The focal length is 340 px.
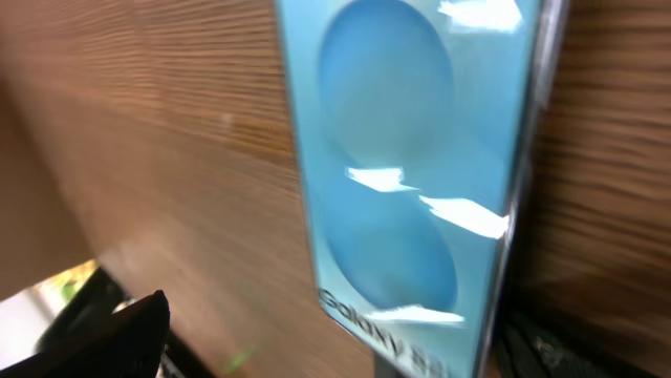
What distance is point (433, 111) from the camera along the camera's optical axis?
2.85 inches

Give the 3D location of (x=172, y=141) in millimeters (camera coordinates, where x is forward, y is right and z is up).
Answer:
(201, -95, 28)

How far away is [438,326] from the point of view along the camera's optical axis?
0.098 metres

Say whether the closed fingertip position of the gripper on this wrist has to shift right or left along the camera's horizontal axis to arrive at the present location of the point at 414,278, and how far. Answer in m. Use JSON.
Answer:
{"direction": "right", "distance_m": 0.024}

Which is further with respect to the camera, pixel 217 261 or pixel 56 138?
pixel 56 138

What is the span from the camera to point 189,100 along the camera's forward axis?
0.167m

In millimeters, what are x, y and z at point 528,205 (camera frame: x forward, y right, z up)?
(79, 46, -4)

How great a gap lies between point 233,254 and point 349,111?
0.154 metres

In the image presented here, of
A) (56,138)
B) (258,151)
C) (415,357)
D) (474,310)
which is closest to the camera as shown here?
(474,310)

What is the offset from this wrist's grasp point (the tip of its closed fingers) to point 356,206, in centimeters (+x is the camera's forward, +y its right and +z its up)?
(0.5, 0.7, 3.0)

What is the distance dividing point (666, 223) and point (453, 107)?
0.148 ft

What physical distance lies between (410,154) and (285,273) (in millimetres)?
118

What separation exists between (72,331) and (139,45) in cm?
141.5

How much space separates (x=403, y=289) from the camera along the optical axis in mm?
101

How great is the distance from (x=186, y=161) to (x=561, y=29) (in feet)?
0.621

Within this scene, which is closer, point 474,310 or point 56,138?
point 474,310

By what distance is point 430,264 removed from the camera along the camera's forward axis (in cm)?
9.0

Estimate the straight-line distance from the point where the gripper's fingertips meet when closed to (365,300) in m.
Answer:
0.025

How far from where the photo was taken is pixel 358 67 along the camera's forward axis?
0.081 meters

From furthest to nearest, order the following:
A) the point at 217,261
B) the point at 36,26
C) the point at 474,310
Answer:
the point at 36,26
the point at 217,261
the point at 474,310

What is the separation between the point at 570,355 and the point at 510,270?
0.026m

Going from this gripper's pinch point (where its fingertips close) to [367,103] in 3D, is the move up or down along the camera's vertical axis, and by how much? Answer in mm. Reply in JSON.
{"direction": "up", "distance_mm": 56}

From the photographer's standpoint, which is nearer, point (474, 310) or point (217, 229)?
point (474, 310)

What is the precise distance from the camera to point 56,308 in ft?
7.336

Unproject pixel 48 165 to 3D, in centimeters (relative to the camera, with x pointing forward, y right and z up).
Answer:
(63.1, -53.2, 4.3)

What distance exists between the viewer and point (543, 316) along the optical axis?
89 mm

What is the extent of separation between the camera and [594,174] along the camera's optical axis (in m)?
0.068
